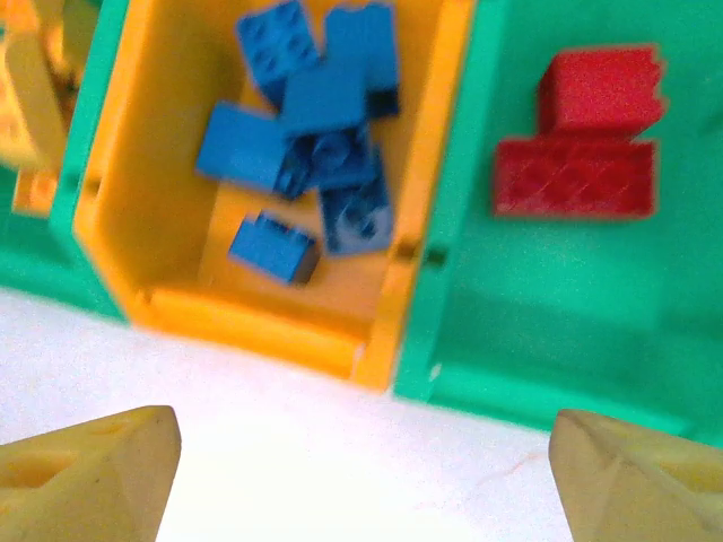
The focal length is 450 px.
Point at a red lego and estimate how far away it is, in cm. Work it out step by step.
Position in the image: (548, 177)
Endpoints: (494, 176), (653, 180)
Size in the image = √((653 - 494)² + (180 - 176)²) = 159 px
Physical size ≈ 6.4 cm
Distance = focal length · physical size / size in the image = 450 · 6.4 / 159 = 18.1 cm
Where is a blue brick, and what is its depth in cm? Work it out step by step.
Position in the image: (275, 36)
Endpoints: (249, 67), (313, 42)
Size in the image = √((313 - 249)² + (67 - 42)²) = 69 px
Physical size ≈ 2.9 cm
Distance = focal length · physical size / size in the image = 450 · 2.9 / 69 = 18.9 cm
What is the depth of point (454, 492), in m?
0.210
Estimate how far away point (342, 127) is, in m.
0.163
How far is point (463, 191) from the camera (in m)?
0.137
